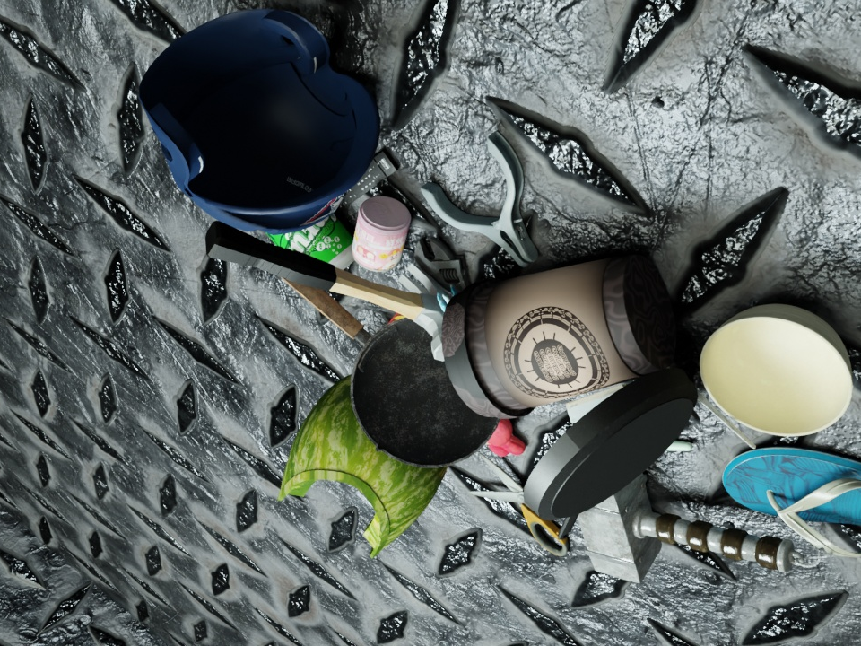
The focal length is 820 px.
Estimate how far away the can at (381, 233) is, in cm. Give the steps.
Edge pixels: (381, 195), (381, 271)
Physical size ≈ 9.8 cm
Size in pixels = 271 - 195 = 76 px
Distance = focal length · physical size / size in pixels = 820 · 9.8 / 76 = 105.7 cm
